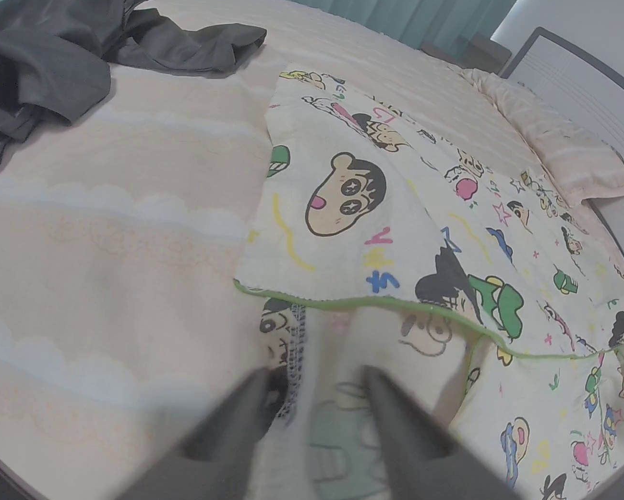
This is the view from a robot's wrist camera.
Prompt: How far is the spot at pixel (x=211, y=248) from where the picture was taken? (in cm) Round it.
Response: 11 cm

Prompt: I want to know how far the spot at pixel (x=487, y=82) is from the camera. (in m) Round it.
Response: 0.64 m

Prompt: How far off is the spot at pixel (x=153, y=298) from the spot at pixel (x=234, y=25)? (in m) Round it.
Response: 0.30 m

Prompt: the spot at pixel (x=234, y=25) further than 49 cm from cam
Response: no

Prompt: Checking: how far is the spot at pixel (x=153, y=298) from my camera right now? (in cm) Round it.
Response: 9 cm

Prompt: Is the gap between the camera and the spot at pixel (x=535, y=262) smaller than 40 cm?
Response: yes

